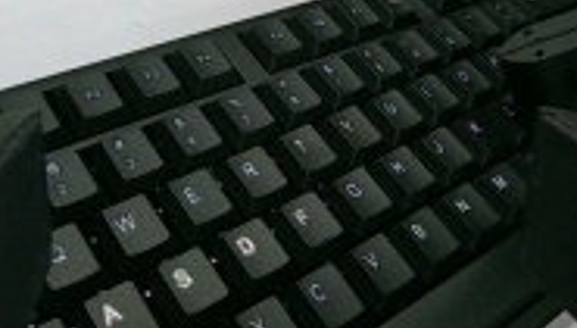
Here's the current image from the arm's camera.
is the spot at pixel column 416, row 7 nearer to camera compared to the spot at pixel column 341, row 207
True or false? false
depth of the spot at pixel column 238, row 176 around 0.182 metres
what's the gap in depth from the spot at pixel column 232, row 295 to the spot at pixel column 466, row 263 around 0.031 metres
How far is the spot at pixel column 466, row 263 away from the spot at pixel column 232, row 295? around 0.070 metres
